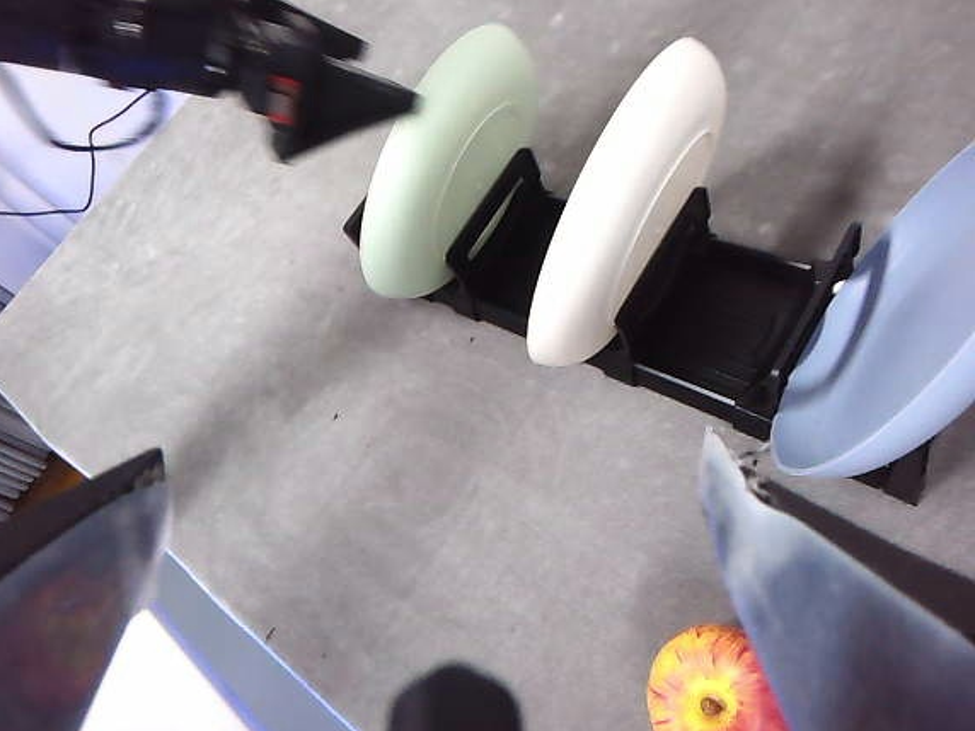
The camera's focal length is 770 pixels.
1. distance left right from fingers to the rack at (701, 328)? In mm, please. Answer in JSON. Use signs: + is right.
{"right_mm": 169}
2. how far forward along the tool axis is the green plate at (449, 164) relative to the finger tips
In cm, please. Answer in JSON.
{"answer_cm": 35.4}
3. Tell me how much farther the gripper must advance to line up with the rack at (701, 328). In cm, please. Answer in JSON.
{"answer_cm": 35.0}
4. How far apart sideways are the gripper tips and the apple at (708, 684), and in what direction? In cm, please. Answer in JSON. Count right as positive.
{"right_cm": 1.8}
